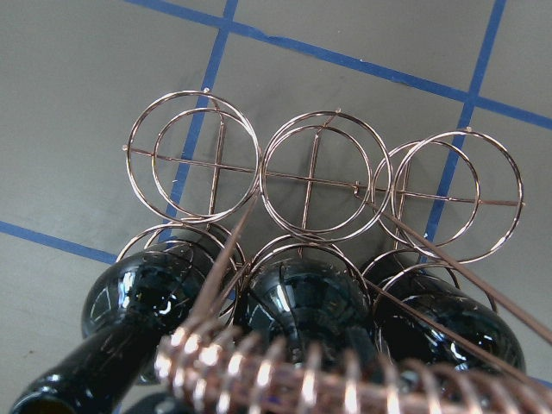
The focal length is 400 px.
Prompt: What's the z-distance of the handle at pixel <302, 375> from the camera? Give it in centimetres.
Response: Roughly 11.6 centimetres.

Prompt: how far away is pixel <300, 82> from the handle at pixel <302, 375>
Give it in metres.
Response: approx 0.301 metres

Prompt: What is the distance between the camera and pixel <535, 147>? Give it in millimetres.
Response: Depth: 372 millimetres.

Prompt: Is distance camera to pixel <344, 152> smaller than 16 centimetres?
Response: no

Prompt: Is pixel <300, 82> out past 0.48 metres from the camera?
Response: no

